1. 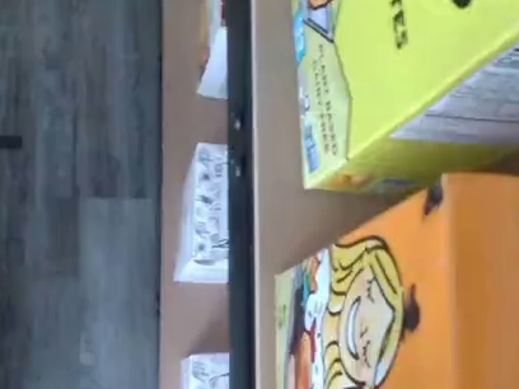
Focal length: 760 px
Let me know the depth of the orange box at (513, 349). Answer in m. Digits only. 0.120
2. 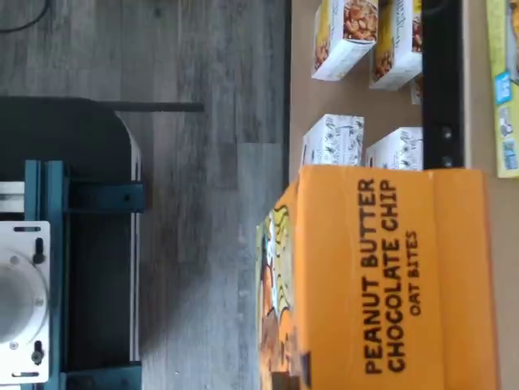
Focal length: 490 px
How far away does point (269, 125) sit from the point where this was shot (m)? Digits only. 1.052
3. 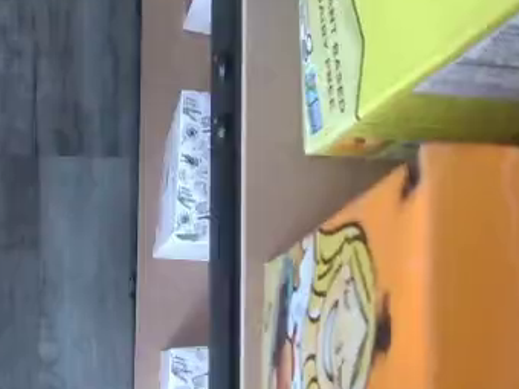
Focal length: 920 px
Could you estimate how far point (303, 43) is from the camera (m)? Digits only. 0.265
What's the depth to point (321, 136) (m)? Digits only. 0.255
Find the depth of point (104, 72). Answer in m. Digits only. 1.020
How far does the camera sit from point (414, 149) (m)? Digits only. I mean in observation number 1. 0.228
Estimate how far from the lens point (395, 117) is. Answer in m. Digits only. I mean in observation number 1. 0.206
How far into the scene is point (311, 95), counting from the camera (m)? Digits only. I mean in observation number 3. 0.259
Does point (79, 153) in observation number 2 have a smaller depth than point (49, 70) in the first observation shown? Yep.
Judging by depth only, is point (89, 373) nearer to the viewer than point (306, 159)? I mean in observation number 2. Yep.
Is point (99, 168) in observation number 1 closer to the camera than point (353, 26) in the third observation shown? Nope.
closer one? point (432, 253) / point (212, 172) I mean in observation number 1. point (432, 253)
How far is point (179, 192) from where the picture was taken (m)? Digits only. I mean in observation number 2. 1.011
